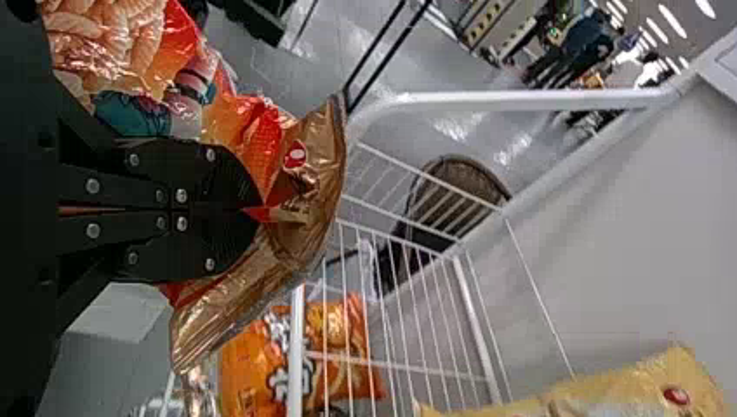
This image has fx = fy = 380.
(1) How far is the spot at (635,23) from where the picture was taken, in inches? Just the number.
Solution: 180.4
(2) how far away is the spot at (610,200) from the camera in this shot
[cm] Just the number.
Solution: 40.5
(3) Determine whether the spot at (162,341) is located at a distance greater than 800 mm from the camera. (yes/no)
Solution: yes
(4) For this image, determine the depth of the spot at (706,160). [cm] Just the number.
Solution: 34.5
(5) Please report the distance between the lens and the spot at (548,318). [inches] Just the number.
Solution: 16.5
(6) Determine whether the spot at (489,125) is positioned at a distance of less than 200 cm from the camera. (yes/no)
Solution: no
